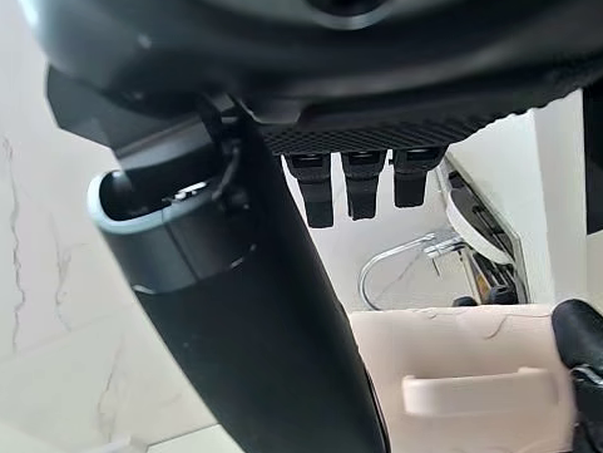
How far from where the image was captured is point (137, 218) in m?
0.062

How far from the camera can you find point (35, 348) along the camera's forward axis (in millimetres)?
1186

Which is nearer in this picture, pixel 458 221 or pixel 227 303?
pixel 227 303

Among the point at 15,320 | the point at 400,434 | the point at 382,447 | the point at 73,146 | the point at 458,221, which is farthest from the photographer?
the point at 15,320

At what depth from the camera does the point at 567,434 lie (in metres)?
0.138

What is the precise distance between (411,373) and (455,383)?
0.052ft

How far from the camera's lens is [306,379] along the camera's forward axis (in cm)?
7.3

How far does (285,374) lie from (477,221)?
24.28 inches

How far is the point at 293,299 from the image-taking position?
6.8 cm

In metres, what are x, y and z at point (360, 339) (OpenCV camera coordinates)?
(0.024, 0.045, 0.149)

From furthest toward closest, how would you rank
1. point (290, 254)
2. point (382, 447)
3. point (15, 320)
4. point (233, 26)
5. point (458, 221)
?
point (15, 320) → point (458, 221) → point (382, 447) → point (290, 254) → point (233, 26)

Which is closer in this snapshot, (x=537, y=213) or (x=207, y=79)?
(x=207, y=79)

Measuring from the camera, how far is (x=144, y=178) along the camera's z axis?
0.062 metres

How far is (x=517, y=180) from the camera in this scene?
38.1cm

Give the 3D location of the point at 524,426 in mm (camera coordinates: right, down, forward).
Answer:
(84, 75, 137)

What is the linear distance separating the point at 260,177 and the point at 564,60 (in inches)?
1.83

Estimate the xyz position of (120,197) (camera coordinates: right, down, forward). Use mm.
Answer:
(-29, -5, 63)

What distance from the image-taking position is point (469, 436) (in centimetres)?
13.7

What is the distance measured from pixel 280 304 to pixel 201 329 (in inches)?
0.58

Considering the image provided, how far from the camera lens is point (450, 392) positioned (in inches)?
5.30

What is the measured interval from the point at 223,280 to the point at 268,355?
1.8cm

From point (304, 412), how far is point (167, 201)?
5.0 cm

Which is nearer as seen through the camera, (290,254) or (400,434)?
(290,254)
